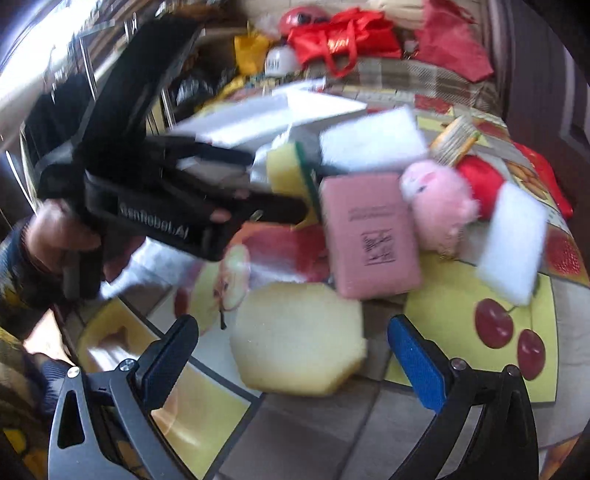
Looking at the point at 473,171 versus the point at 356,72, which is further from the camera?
the point at 356,72

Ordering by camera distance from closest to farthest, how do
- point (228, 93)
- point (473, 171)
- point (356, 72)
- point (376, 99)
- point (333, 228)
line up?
1. point (333, 228)
2. point (473, 171)
3. point (376, 99)
4. point (356, 72)
5. point (228, 93)

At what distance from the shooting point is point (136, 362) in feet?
0.200

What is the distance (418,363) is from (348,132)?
0.171 metres

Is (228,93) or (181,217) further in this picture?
(228,93)

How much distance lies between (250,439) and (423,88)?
2.851ft

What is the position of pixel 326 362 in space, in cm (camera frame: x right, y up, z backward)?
(1.5, -4.8, -9.0)

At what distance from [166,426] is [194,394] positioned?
3.1cm

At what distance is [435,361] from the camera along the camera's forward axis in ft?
0.212

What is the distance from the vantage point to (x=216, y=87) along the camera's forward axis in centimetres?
85.6

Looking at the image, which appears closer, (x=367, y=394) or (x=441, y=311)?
(x=367, y=394)

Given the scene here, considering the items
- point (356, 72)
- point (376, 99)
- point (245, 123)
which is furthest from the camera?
point (356, 72)

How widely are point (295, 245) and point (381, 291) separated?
3.08 inches

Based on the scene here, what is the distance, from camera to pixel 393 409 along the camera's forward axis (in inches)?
3.42

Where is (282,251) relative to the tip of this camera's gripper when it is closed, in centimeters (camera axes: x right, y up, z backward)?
(-0.9, 3.6, -3.9)

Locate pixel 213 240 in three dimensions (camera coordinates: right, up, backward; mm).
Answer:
(-32, 4, -88)

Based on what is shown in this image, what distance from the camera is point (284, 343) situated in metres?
0.099

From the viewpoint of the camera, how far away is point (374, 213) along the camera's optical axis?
110mm

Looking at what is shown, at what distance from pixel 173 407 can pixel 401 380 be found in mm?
131

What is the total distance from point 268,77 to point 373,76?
0.470m

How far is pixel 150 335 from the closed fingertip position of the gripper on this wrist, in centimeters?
10.9

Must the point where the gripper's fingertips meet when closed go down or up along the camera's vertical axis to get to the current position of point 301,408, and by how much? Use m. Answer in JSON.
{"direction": "down", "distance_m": 0.044}

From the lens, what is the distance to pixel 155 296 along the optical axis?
15.8 cm

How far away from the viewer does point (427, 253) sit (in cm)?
14.7

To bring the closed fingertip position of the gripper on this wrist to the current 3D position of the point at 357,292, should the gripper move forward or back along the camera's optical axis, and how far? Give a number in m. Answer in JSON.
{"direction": "back", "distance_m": 0.022}

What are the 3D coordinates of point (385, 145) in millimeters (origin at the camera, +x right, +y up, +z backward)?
(68, 77, -144)

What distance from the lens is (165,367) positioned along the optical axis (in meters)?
0.069
